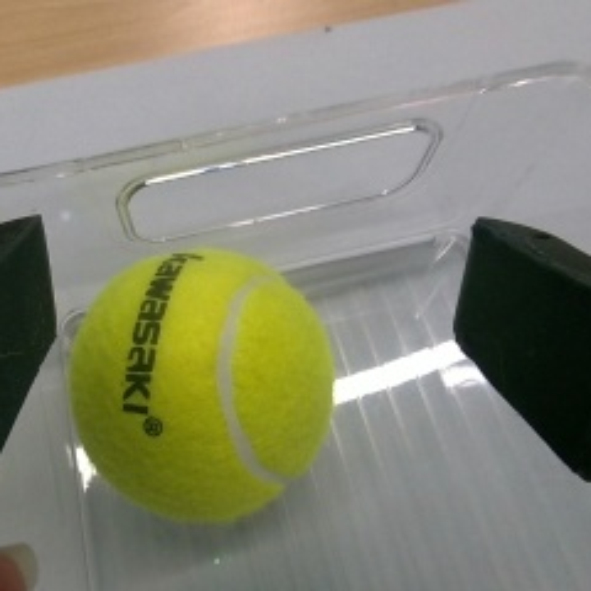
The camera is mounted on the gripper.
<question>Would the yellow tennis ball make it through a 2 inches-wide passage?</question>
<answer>no</answer>
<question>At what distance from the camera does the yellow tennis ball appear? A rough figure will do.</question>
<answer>4 inches</answer>
